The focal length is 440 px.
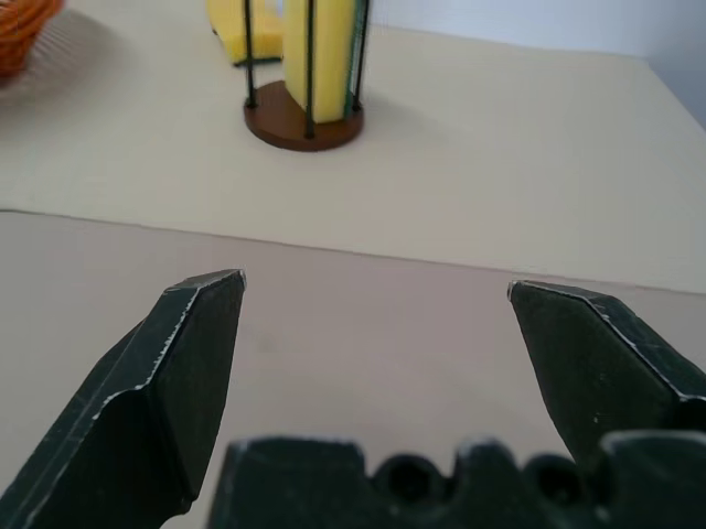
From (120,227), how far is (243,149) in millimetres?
118

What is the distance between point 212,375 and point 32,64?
47.6cm

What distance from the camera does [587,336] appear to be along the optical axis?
74mm

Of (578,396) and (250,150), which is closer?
(578,396)

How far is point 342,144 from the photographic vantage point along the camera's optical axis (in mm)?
370

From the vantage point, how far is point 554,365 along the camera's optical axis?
0.278 ft

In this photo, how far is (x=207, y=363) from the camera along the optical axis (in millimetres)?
74

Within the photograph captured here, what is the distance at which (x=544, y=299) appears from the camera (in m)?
0.088

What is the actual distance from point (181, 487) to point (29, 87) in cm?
44.7

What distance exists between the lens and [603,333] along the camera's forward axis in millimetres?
70

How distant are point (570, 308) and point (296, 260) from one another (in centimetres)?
20.8

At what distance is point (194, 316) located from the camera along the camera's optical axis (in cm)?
7.0

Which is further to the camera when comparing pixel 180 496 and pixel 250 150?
pixel 250 150

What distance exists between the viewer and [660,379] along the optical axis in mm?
60

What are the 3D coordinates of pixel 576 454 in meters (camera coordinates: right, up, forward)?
(0.041, -0.034, 0.077)

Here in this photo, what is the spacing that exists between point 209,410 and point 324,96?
0.322m

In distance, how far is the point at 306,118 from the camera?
37.0cm

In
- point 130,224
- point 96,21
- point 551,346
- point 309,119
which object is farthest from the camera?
point 96,21

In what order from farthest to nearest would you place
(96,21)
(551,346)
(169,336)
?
1. (96,21)
2. (551,346)
3. (169,336)

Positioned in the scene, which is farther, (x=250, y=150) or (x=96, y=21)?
(x=96, y=21)

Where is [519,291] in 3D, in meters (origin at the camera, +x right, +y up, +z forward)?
(0.039, -0.006, 0.098)

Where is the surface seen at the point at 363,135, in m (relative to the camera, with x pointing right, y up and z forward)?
(0.015, 0.114, 0.385)
